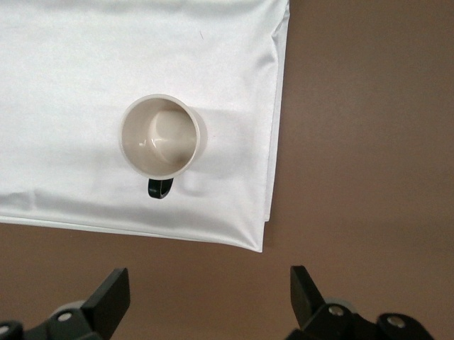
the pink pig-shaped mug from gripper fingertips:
Pink pig-shaped mug not found.
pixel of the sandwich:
Not visible.
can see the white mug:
Yes.
